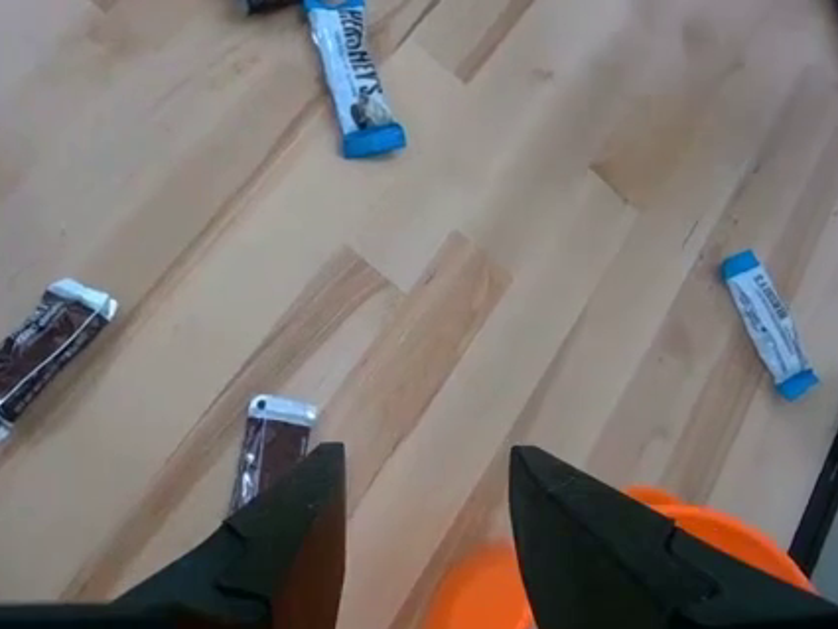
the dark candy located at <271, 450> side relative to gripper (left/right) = left
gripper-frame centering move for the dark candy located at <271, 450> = 5.7cm to the left, 8.2cm down
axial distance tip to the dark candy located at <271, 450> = 16.3cm
